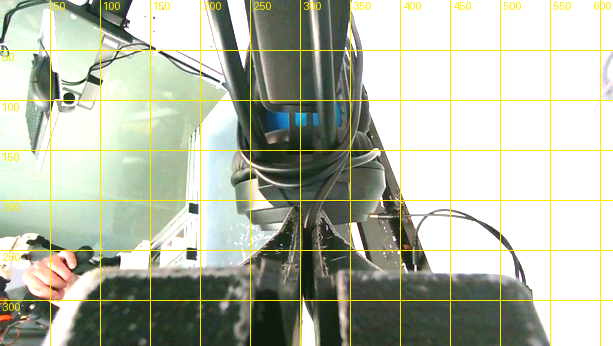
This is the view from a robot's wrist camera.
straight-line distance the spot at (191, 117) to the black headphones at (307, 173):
133.2 cm.
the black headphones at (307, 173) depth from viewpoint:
13.9 cm.
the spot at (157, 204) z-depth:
155.8 cm.
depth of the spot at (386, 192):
40.3 cm.
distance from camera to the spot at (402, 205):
38.1 cm.
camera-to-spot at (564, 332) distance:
3.0 cm.
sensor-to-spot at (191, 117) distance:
134.7 cm.
